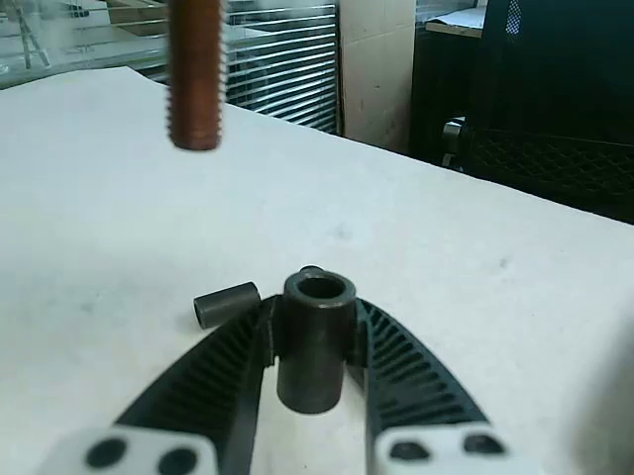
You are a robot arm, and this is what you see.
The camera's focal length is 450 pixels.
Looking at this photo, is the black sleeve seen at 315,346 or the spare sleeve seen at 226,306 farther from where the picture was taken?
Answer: the spare sleeve
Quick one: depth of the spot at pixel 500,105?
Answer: approx. 73.8 centimetres
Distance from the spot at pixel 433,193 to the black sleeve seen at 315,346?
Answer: approx. 32.4 centimetres
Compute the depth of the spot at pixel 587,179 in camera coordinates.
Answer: approx. 70.4 centimetres
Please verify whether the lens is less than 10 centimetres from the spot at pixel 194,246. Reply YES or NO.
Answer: NO
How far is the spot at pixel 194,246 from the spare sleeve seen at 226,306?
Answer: approx. 8.3 centimetres
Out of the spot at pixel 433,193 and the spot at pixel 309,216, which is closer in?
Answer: the spot at pixel 309,216
